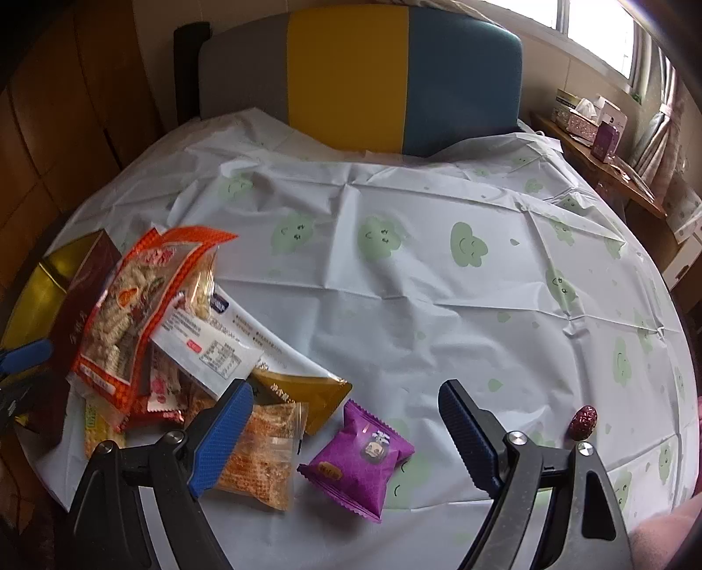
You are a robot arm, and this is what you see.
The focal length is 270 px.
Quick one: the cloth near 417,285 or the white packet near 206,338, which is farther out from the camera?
cloth

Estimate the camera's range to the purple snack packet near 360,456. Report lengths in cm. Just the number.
12.9

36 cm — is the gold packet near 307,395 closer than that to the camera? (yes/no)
Yes

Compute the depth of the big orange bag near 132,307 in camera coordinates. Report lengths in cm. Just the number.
17.0

